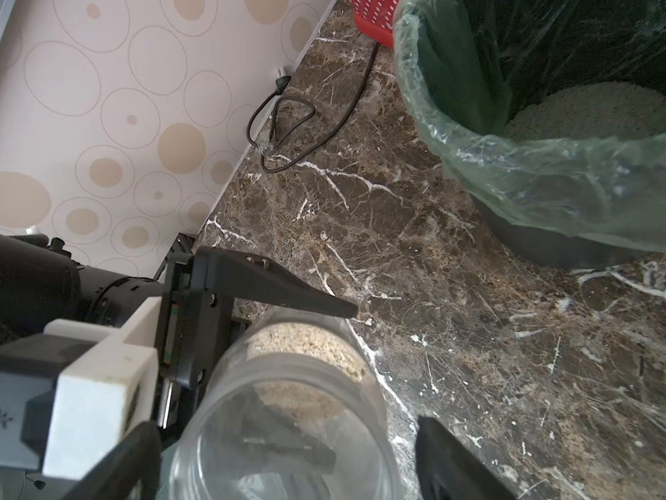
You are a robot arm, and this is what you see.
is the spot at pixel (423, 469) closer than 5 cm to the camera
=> No.
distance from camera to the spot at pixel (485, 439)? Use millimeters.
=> I'd estimate 349 mm.
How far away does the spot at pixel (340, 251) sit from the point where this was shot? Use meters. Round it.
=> Roughly 0.49 m from the viewpoint.
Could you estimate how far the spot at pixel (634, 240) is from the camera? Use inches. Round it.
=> Approximately 6 in.
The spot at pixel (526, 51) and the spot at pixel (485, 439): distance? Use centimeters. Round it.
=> Approximately 35 cm.
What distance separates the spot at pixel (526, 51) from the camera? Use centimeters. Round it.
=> Depth: 31 cm.
